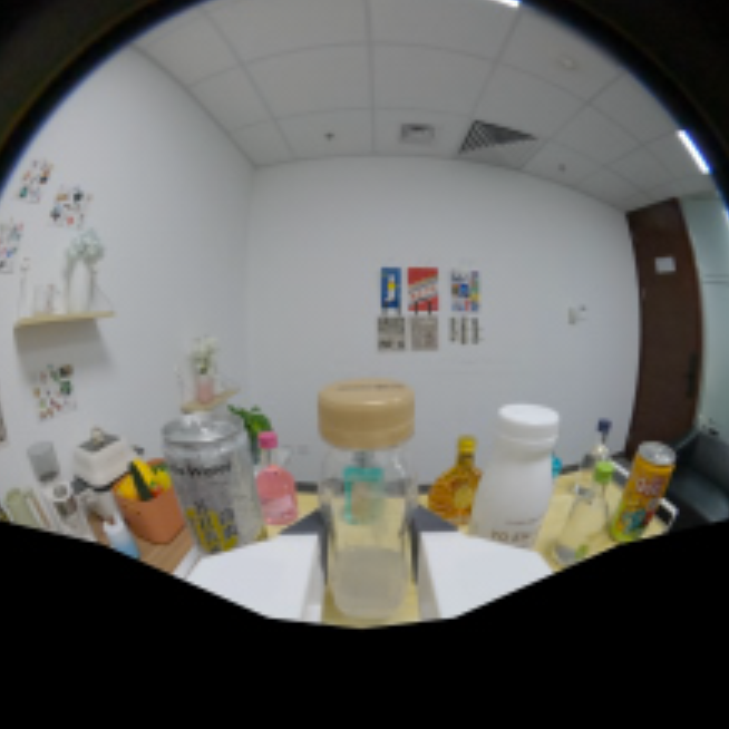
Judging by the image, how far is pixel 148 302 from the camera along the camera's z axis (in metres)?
0.943

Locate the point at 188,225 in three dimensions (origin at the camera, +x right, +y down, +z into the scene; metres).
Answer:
(-0.887, -0.707, 1.158)

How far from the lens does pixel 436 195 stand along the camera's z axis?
1814 mm

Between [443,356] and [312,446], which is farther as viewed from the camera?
[312,446]

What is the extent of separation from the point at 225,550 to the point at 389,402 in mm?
145

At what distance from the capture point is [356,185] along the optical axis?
1.826 metres

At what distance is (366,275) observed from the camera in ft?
6.263

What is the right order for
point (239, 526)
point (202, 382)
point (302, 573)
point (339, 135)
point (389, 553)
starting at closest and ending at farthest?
point (302, 573)
point (389, 553)
point (239, 526)
point (202, 382)
point (339, 135)

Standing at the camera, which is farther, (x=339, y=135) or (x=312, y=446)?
(x=312, y=446)

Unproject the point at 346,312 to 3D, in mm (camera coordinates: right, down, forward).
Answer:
(-123, -349, 1945)

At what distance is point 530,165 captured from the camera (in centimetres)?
159.6

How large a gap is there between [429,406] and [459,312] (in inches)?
27.01

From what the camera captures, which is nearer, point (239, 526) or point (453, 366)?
point (239, 526)

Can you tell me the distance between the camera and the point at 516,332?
1917 mm

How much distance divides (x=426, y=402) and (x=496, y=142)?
197.9 centimetres

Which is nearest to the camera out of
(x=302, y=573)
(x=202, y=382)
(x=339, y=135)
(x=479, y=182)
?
(x=302, y=573)

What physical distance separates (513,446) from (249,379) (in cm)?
210.4

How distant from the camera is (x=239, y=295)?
1840mm

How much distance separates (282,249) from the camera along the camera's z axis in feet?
6.241

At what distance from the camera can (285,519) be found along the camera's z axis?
260mm

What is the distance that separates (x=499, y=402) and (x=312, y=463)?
1475 mm

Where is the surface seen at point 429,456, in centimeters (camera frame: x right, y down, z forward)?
(48.7, 68.6, 207.0)

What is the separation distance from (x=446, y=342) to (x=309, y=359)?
0.949 metres
